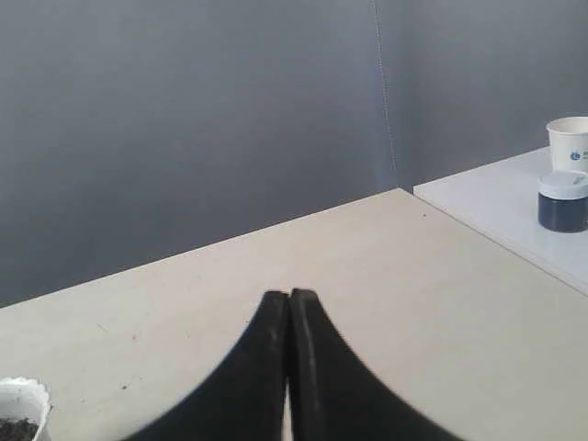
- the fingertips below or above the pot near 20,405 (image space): above
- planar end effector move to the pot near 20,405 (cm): left 20.8; down 20.0
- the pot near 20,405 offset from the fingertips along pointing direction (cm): 17.7
